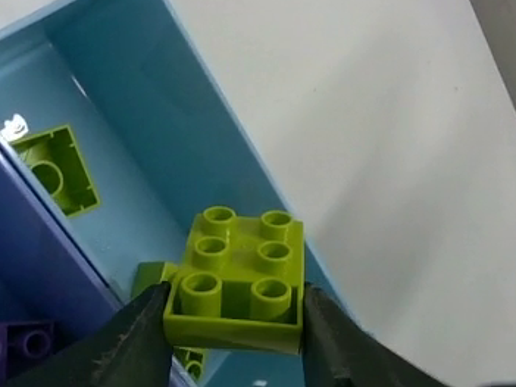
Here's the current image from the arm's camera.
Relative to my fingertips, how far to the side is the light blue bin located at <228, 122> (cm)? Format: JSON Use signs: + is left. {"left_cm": 0.4}
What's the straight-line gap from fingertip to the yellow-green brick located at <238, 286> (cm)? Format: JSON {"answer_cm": 0.9}
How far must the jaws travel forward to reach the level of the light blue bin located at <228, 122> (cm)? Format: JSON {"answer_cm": 7.4}
